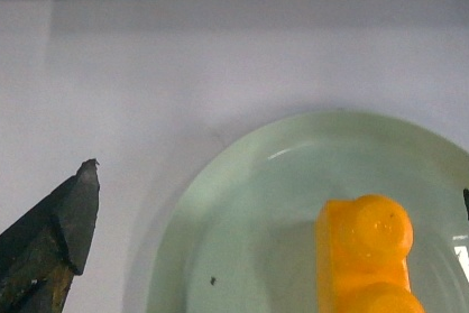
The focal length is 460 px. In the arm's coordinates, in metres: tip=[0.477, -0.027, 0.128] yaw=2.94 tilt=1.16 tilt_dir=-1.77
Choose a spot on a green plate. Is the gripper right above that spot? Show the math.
Green plate: pixel (233, 270)
Where the gripper would land: (266, 305)
Offset right in the picture ≈ -0.014 m
Offset up in the picture ≈ 0.015 m
Picture right, in the arm's axes = (cos(yaw), sin(yaw)) = (cos(2.94), sin(2.94)) = (-0.980, 0.200)
Picture up, in the arm's axes = (-sin(yaw), cos(yaw)) = (-0.200, -0.980)
Move = offset right × picture right + offset up × picture up = -0.014 × (-0.980, 0.200) + 0.015 × (-0.200, -0.980) = (0.011, -0.018) m
Goal = tip + move = (0.477, -0.027) + (0.011, -0.018) = (0.488, -0.045) m
Distance to move = √(0.011² + (-0.018)²) = 0.021 m
Lined up (within 0.02 m)? 0.021 ≥ 0.02, so no
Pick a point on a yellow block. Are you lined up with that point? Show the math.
Yellow block: pixel (370, 311)
Where the gripper would land: (266, 305)
Offset right in the picture ≈ 0.035 m
Offset up in the picture ≈ -0.011 m
Picture right, in the arm's axes = (cos(yaw), sin(yaw)) = (cos(2.94), sin(2.94)) = (-0.980, 0.200)
Picture up, in the arm's axes = (-sin(yaw), cos(yaw)) = (-0.200, -0.980)
Move = offset right × picture right + offset up × picture up = 0.035 × (-0.980, 0.200) + (-0.011) × (-0.200, -0.980) = (-0.032, 0.018) m
Goal = tip + move = (0.477, -0.027) + (-0.032, 0.018) = (0.445, -0.009) m
Distance to move = √((-0.032)² + 0.018²) = 0.037 m
Lined up (within 0.02 m)? 0.037 ≥ 0.02, so no
